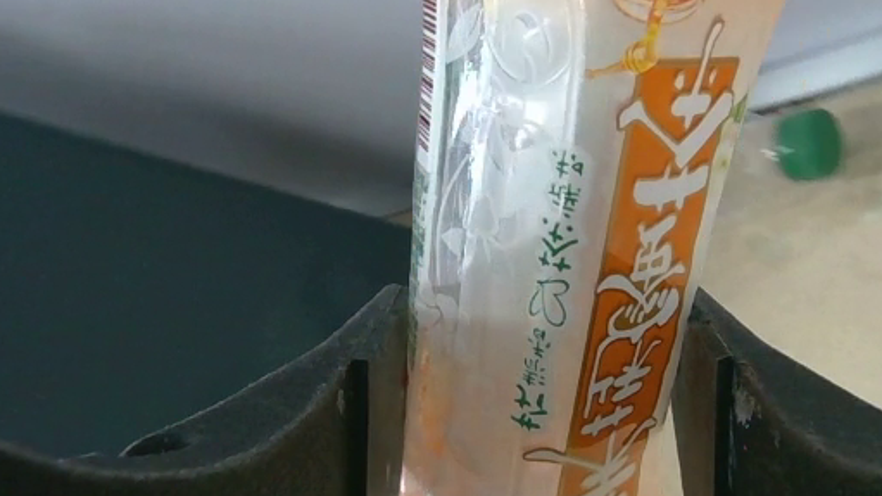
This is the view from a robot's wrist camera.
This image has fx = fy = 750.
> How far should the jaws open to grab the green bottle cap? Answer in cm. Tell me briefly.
Best guess: 2.9 cm.
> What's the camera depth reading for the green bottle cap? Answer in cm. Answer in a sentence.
The green bottle cap sits about 31.6 cm away.
